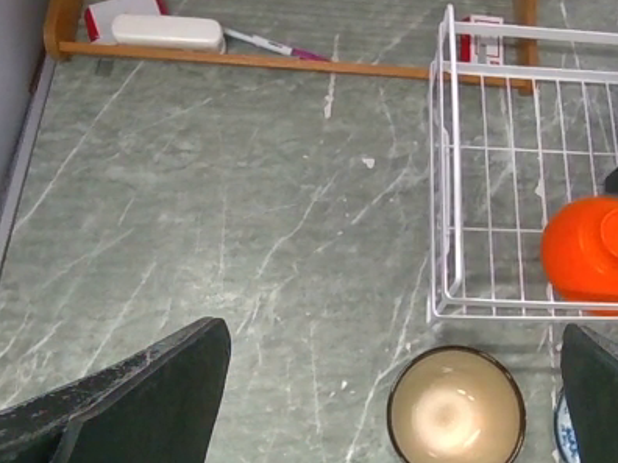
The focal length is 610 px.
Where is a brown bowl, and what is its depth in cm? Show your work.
Position in the image: (456, 402)
Edge pixels: (387, 417), (525, 417)
Apparent span = 525 - 387 = 138 px
Physical span ≈ 11.1 cm
Distance = focal length * physical span / apparent span = 610 * 11.1 / 138 = 49.1 cm
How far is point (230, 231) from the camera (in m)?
0.58
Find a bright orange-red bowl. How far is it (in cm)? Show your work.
Position in the image: (603, 245)
Edge pixels: (602, 197), (602, 301)
Apparent span = 301 - 197 = 104 px
Physical span ≈ 9.0 cm
Distance = focal length * physical span / apparent span = 610 * 9.0 / 104 = 52.8 cm
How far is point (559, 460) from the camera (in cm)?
54.1
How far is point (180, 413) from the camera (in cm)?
12.5
